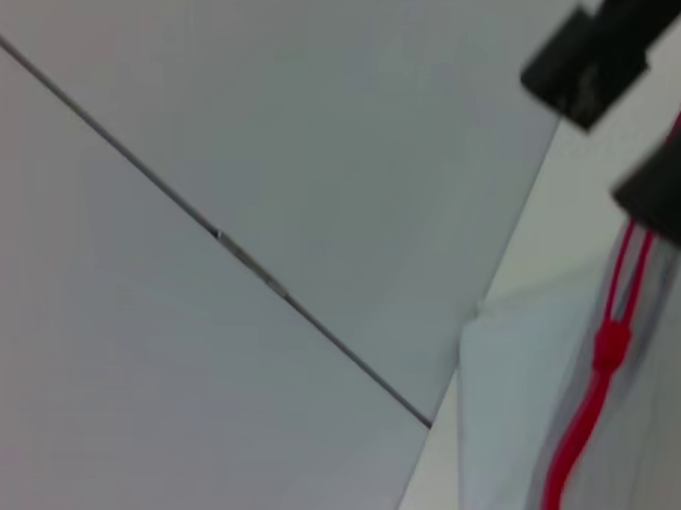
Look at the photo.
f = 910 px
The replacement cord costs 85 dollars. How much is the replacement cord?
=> 85 dollars
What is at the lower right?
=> A red knotted cord
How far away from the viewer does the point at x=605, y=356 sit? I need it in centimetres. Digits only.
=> 40.5
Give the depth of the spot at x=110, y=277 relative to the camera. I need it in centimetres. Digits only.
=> 36.5
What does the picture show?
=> A tilted view of smooth pale grey panels split by a thin dark seam, with a red cord hanging over a white surface and blurry black gripper parts at the edge.
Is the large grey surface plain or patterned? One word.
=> Plain
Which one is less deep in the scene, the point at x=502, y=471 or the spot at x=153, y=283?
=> spot at x=153, y=283
